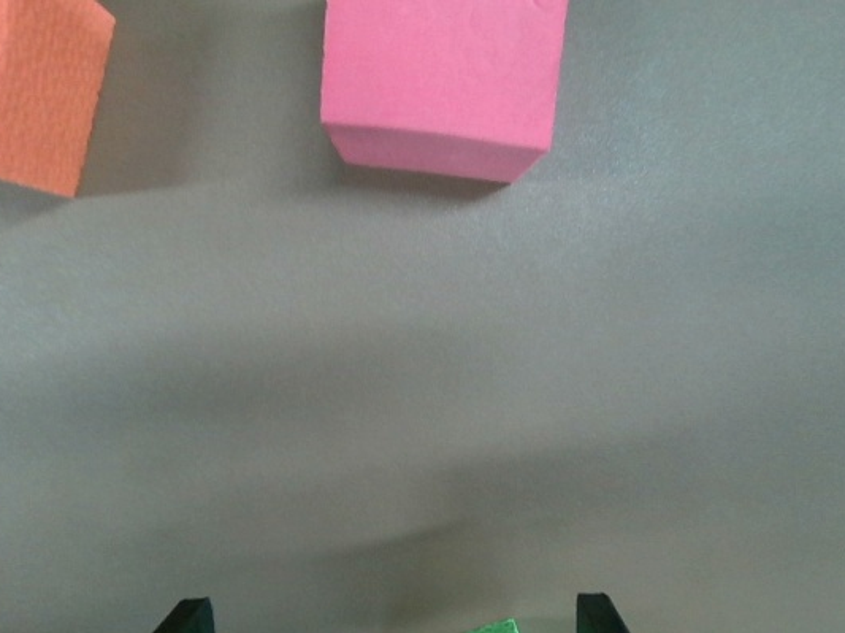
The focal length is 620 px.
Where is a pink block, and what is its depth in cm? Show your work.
Pixel: (438, 86)
Endpoints: (324, 79), (555, 92)
Size in the image = √((555 − 324)² + (92 − 79)²) = 231 px
Real size ≈ 5.9 cm
Distance = focal length × real size ÷ size in the image = 620 × 5.9 ÷ 231 = 15.8 cm
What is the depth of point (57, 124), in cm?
18.6
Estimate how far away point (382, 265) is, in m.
0.217
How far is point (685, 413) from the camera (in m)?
0.231
